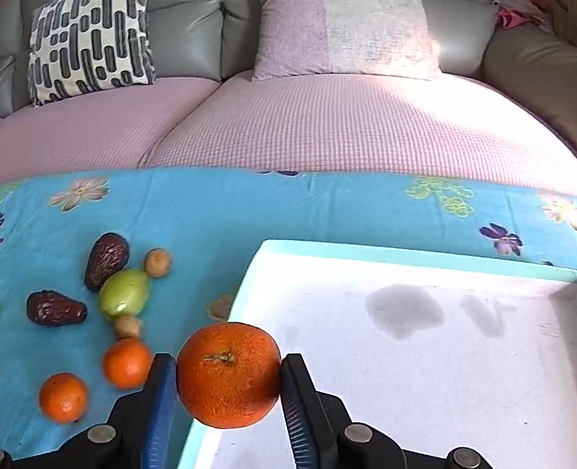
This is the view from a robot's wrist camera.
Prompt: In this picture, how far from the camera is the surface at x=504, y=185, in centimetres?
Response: Roughly 40.3 centimetres from the viewpoint.

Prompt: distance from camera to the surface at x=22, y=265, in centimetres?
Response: About 32.2 centimetres.

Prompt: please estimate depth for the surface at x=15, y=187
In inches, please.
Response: The depth is 17.8 inches.

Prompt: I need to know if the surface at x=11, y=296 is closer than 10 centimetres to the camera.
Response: no

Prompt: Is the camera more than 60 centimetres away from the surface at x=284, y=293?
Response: no

